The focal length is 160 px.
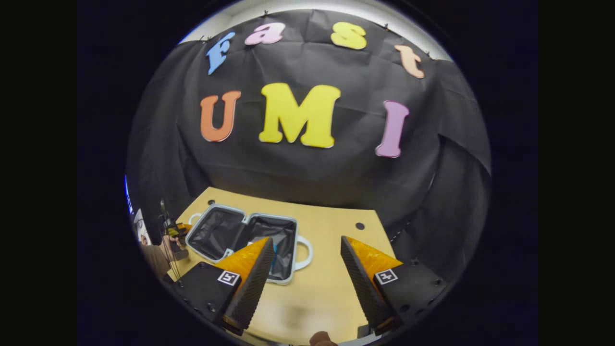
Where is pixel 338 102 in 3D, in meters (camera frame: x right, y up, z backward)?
(0.155, 0.442, -0.613)

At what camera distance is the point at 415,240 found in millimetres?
964

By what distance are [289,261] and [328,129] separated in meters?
0.656

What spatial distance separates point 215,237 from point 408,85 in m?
1.203

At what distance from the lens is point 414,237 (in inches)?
38.64

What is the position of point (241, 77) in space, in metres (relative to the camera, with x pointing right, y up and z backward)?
(-0.332, 0.652, -0.580)

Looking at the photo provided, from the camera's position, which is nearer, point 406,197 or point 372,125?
point 372,125

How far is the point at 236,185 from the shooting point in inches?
35.23

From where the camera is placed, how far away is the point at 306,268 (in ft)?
1.701

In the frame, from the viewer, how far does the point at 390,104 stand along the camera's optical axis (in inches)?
22.54

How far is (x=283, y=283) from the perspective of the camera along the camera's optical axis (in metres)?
0.425

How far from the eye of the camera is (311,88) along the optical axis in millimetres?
590

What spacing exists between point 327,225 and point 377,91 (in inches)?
30.83

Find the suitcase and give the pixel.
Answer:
[247, 240]

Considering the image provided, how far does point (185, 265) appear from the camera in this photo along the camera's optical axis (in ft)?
1.291

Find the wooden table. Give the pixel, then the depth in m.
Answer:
(331, 288), 0.443 m

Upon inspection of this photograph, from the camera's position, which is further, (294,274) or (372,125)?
(372,125)

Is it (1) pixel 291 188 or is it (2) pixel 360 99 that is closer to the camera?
(2) pixel 360 99

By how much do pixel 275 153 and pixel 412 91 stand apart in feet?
2.674
